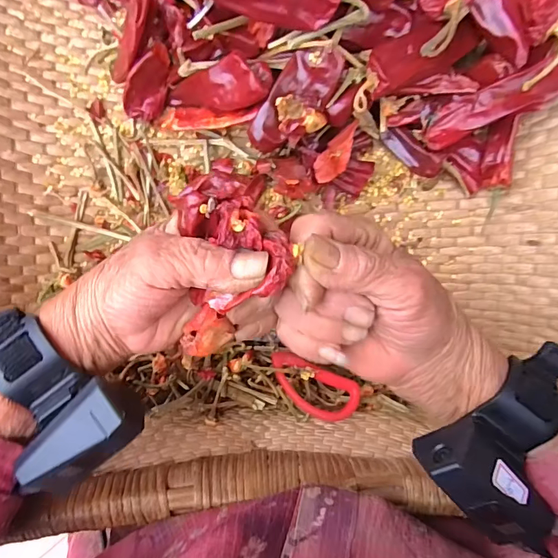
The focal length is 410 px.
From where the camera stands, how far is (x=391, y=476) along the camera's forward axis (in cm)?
26.8

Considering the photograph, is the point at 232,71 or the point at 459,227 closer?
the point at 232,71

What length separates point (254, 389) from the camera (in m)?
0.327

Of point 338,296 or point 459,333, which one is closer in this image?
point 338,296

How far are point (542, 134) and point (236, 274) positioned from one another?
27.2 cm

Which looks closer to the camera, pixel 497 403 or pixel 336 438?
pixel 497 403

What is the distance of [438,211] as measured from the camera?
36.5 centimetres

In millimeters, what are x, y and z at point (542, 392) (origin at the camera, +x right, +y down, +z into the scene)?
(137, 62, 230)

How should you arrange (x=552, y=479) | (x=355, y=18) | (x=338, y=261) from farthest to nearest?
(x=355, y=18), (x=552, y=479), (x=338, y=261)

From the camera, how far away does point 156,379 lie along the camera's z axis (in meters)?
0.314

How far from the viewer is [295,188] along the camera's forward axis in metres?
0.347

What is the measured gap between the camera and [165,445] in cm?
28.7

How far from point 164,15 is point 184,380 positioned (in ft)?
0.851

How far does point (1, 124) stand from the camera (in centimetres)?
30.2

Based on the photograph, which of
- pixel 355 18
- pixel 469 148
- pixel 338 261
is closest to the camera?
pixel 338 261

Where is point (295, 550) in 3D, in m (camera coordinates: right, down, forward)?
(0.008, 0.139, 0.197)

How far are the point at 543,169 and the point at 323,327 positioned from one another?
23.1cm

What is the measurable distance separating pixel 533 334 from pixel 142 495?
0.990 ft

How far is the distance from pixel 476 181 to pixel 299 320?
0.709 feet

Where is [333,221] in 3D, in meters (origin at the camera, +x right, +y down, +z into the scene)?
(0.024, -0.026, 0.203)

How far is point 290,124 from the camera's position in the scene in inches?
11.78

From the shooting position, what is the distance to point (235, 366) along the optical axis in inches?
12.44

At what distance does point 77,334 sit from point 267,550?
15.0cm
